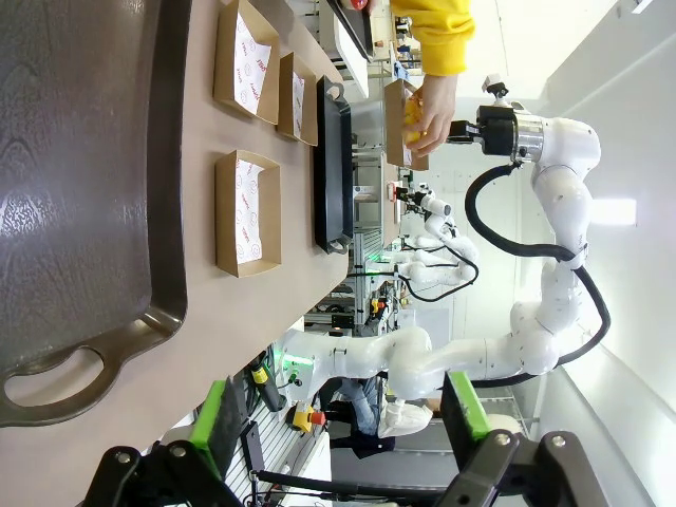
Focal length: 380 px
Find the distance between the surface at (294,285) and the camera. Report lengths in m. 0.680 metres.
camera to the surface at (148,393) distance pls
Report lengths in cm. 29.6 centimetres.
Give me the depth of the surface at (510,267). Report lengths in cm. 429.6 centimetres.
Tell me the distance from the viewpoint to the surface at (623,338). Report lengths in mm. 2243 millimetres.
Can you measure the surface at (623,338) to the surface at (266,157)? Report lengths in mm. 2902 millimetres.
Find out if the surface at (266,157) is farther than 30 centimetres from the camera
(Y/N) Y.
